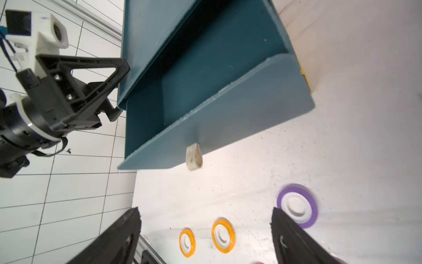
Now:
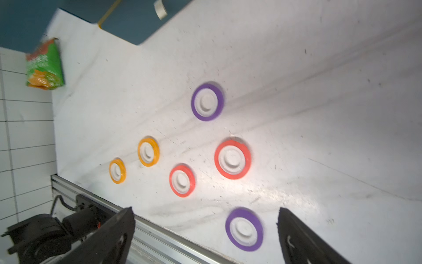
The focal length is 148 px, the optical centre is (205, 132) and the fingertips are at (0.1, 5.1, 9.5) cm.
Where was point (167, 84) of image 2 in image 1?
[248, 173]
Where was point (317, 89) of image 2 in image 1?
out of view
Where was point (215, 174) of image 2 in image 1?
out of view
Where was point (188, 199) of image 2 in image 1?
out of view
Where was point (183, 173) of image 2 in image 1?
out of view
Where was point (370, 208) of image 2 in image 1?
out of view
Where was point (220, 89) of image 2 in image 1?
[313, 196]
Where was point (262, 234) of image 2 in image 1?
out of view
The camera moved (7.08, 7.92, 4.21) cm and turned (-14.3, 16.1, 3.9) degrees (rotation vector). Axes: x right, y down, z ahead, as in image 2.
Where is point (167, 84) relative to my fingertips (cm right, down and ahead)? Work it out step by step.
Same point in image 1: (248, 173)
Lens distortion: small, but non-square pixels can throw off triangulation
Depth ≈ 27.2 cm
Right of the camera ≈ -7.1 cm
Down from the camera ≈ -8.2 cm
Offset = (right, down, depth) - fingertips = (-7.1, -8.2, 27.2) - (0.1, 5.1, 9.5) = (-7.2, -13.3, 17.7) cm
Is that point where the fingertips would close? no
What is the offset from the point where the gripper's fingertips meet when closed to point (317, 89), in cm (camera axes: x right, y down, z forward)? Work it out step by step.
Same point in image 1: out of view, so can't triangulate
Depth ≈ 17.1 cm
Right of the camera ≈ 13.0 cm
Down from the camera ≈ -4.6 cm
Offset = (right, down, depth) - fingertips = (13.0, -4.6, 17.1) - (0.1, 5.1, 9.5) = (12.9, -9.7, 7.6) cm
Is that point where the fingertips would close? no
